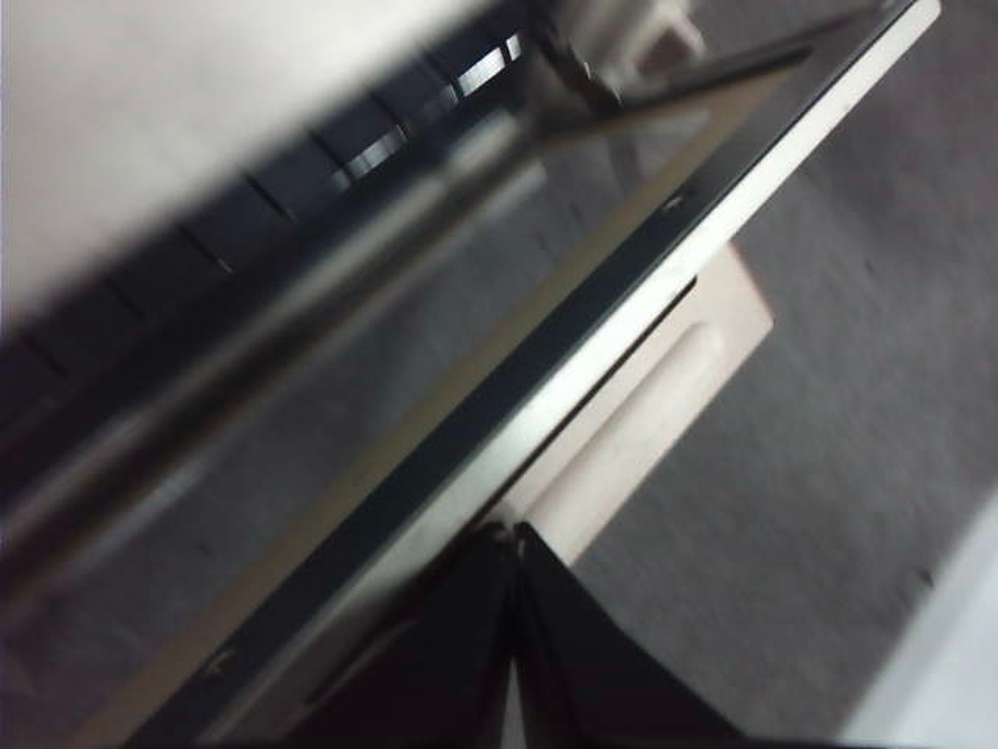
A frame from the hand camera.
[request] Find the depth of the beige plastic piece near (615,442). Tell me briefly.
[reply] I'd say 151 mm.
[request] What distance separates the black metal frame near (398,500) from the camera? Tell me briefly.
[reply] About 108 mm.
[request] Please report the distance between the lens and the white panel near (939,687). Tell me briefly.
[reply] 338 mm, roughly.
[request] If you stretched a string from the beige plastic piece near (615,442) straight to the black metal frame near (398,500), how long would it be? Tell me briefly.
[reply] It's about 59 mm.
